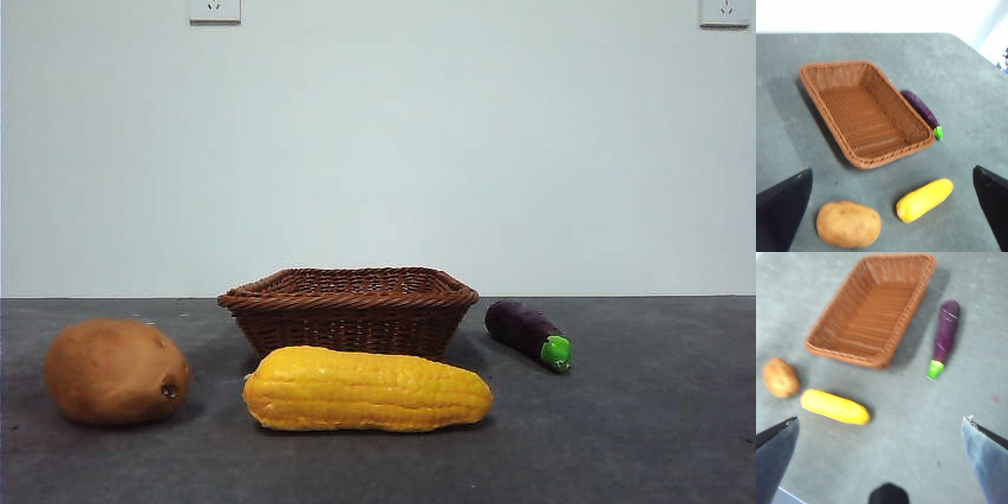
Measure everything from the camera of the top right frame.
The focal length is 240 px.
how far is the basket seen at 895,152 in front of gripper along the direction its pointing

27.3 centimetres

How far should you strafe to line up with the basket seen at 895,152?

Right: 0.3 centimetres

